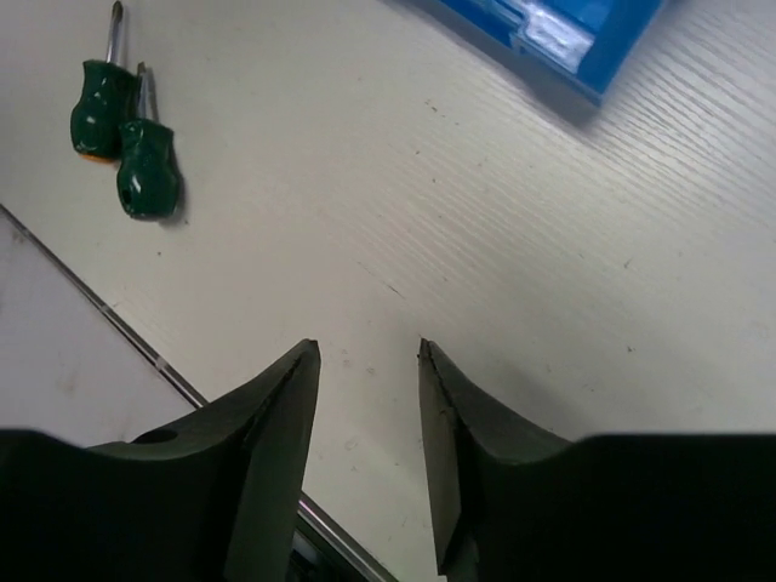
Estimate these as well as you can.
How much do the fingers need to go left or right to get in line with the screwdriver at pixel (106, 106), in inches?
Answer: Left 6.6 in
Would the screwdriver at pixel (106, 106) remain out ahead of the end effector after it moves 20 in forward? True or false?
Answer: False
